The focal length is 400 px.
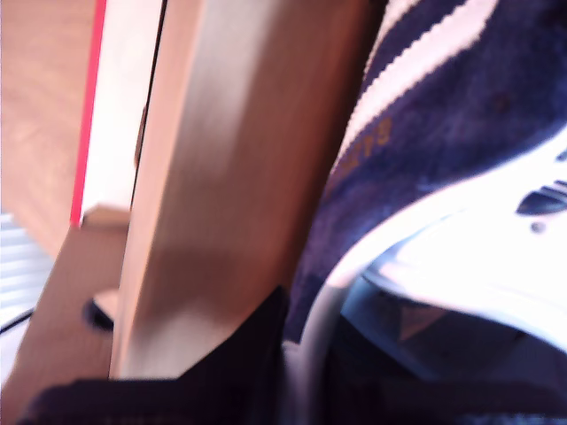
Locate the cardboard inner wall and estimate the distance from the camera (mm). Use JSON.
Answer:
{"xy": [221, 177], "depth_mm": 120}

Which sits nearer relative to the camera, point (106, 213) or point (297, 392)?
point (297, 392)

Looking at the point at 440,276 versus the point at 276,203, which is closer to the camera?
the point at 440,276

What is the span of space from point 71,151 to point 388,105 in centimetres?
37.5

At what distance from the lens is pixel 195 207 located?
0.400 feet

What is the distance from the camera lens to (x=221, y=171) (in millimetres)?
119

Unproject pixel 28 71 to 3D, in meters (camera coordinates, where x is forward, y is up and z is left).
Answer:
(0.427, 0.150, 0.275)

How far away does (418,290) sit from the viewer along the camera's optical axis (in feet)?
0.310

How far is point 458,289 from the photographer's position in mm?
96

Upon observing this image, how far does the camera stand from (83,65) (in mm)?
358

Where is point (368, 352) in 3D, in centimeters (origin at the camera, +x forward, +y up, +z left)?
(8.8, -3.1, -1.8)

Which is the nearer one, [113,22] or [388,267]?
[388,267]

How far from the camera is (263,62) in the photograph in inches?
4.28

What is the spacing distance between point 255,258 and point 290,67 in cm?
6.1

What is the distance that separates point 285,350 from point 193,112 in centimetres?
6.7

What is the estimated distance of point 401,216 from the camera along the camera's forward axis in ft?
0.250

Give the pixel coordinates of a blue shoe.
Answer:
(462, 116)

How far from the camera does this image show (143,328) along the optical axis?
0.138 m
